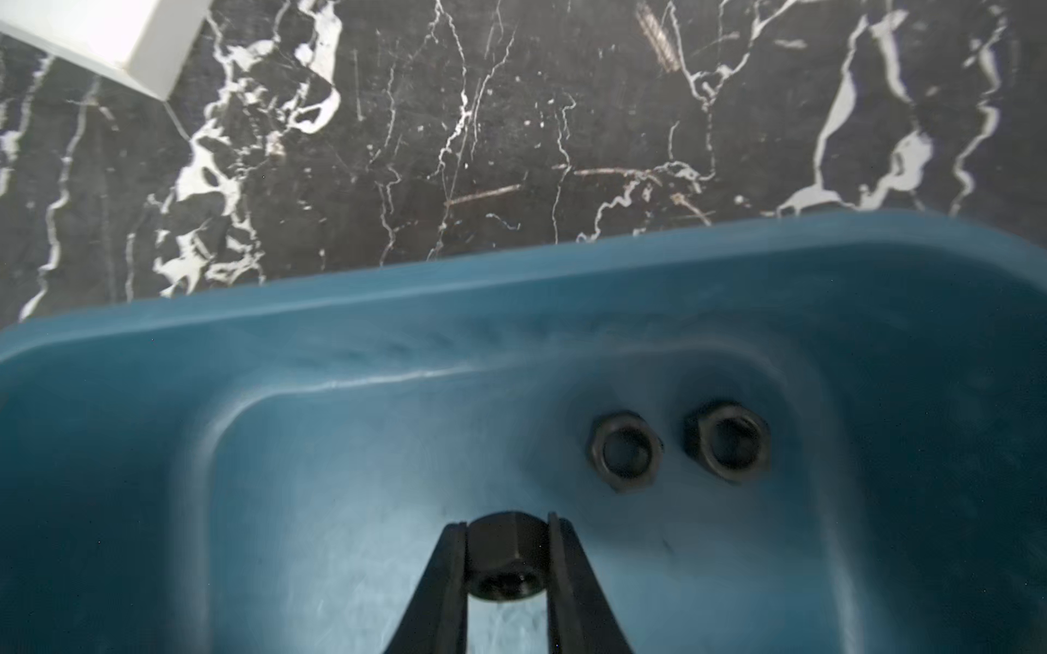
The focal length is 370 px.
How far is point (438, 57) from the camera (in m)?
0.143
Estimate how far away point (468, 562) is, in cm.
7.8
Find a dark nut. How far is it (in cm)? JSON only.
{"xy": [507, 539], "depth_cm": 8.2}
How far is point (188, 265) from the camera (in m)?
0.144
